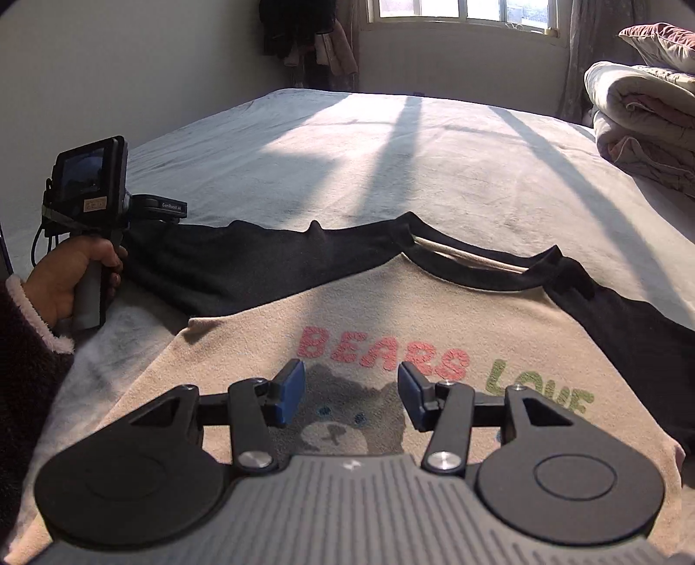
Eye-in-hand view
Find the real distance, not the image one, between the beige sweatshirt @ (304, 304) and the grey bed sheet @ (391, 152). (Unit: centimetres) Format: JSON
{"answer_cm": 40.1}
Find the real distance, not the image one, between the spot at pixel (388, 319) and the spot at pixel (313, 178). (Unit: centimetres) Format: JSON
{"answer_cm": 30.3}
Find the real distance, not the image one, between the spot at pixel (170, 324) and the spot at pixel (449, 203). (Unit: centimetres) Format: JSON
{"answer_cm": 33.0}
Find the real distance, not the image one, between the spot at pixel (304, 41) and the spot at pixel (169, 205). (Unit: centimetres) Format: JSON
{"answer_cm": 211.5}
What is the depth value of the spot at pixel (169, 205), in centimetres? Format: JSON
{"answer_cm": 32.0}
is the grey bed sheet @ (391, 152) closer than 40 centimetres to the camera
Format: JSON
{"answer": false}
